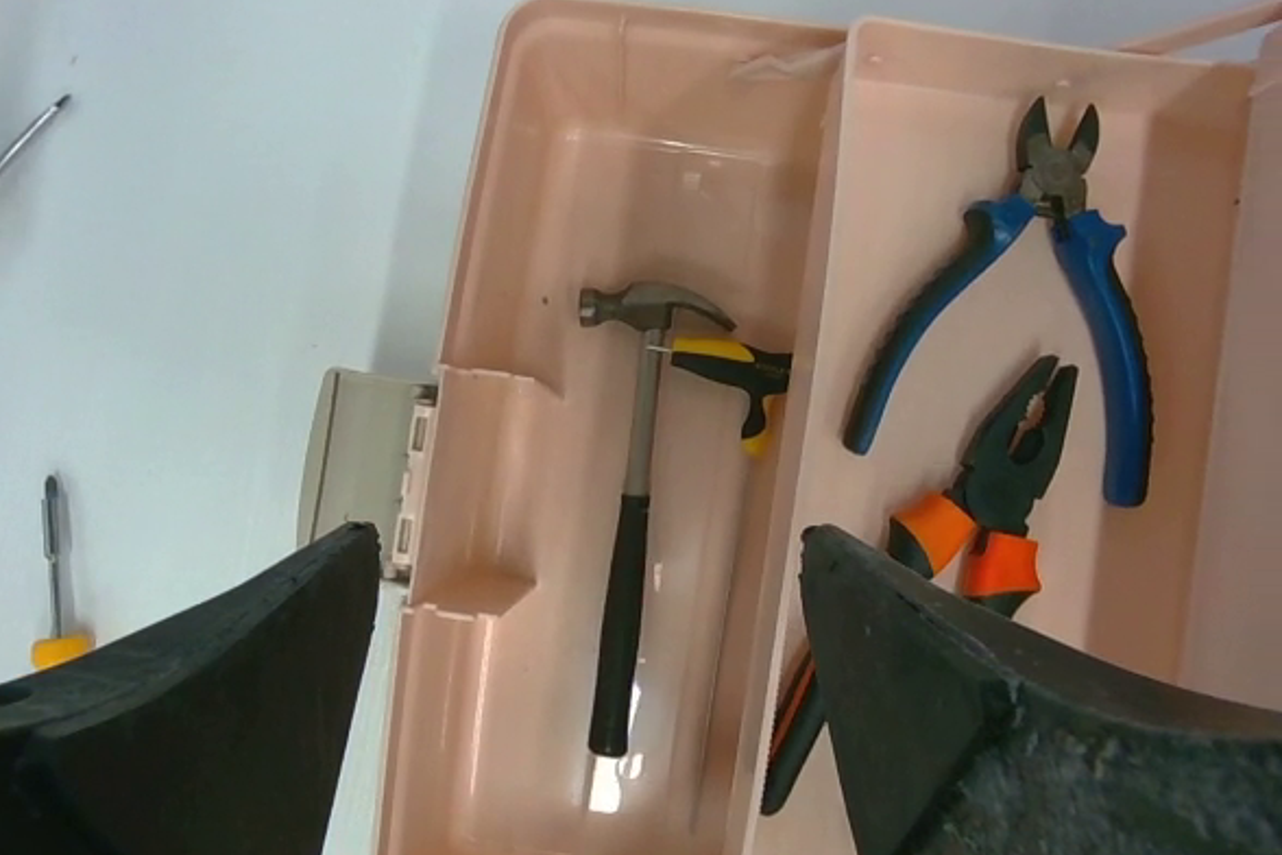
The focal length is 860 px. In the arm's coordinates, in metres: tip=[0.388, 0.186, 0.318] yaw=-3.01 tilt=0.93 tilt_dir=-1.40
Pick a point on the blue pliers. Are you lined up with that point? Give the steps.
Blue pliers: at (1051, 190)
Spot straight below the gripper: (623, 507)
Error right in the picture: about 0.161 m
Error up in the picture: about 0.120 m
Picture right, in the arm's axes = (cos(yaw), sin(yaw)) = (cos(-3.01), sin(-3.01)) = (-0.991, -0.131)
Picture up, in the arm's axes = (-sin(yaw), cos(yaw)) = (0.131, -0.991)
Move = error right * picture right + error up * picture up = 0.161 * (-0.991, -0.131) + 0.120 * (0.131, -0.991) = (-0.144, -0.140) m
Goal = tip + move = (0.388, 0.186) + (-0.144, -0.140) = (0.244, 0.046) m
Length of the move = sqrt((-0.144)^2 + (-0.140)^2) = 0.201 m
Lined up (within 0.02 m)? 0.201 >= 0.02, so no
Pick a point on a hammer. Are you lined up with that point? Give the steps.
Hammer: at (644, 304)
Spot straight below the gripper: (623, 507)
Error right in the picture: about 0.011 m
Error up in the picture: about 0.104 m
Picture right, in the arm's axes = (cos(yaw), sin(yaw)) = (cos(-3.01), sin(-3.01)) = (-0.991, -0.131)
Picture up, in the arm's axes = (-sin(yaw), cos(yaw)) = (0.131, -0.991)
Move = error right * picture right + error up * picture up = 0.011 * (-0.991, -0.131) + 0.104 * (0.131, -0.991) = (0.003, -0.105) m
Goal = tip + move = (0.388, 0.186) + (0.003, -0.105) = (0.391, 0.081) m
Length of the move = sqrt(0.003^2 + (-0.105)^2) = 0.105 m
Lined up (within 0.02 m)? 0.105 >= 0.02, so no
